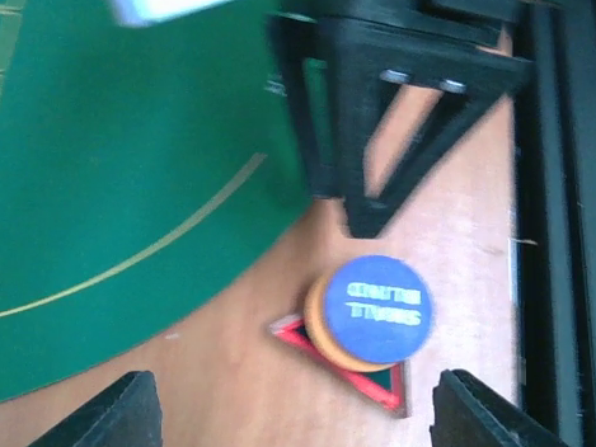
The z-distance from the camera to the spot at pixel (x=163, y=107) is ten inches.
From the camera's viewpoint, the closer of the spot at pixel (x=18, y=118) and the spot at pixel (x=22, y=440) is the spot at pixel (x=22, y=440).
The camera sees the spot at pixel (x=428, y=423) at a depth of eight inches.
